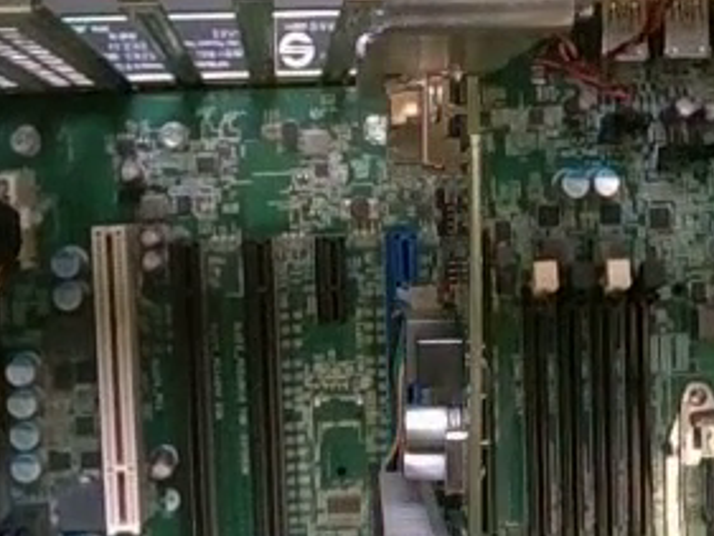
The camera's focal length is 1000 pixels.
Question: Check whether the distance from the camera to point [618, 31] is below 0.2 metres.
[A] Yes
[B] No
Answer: [B]

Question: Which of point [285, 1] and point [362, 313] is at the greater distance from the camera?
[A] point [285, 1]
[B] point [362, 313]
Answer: [B]

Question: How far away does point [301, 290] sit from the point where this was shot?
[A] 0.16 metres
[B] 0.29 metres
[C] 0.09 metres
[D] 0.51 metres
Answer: [B]

